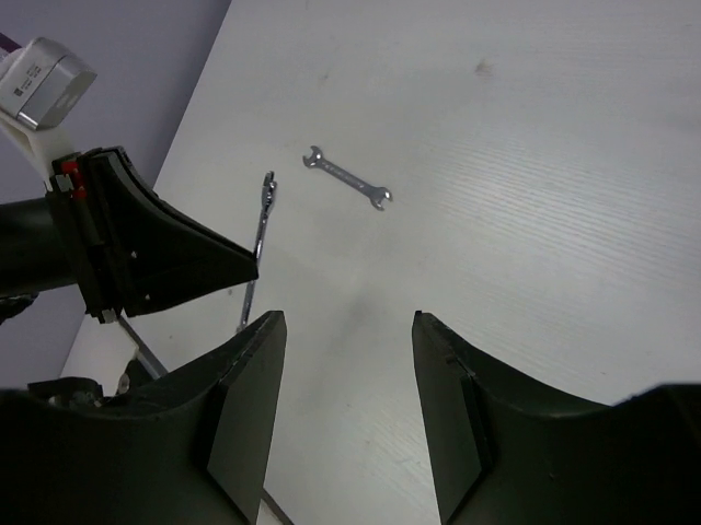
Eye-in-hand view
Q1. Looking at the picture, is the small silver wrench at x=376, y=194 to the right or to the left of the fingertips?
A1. Right.

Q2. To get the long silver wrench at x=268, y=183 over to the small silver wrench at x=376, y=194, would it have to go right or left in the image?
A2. Right.

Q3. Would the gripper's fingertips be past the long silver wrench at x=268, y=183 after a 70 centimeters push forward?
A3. Yes.

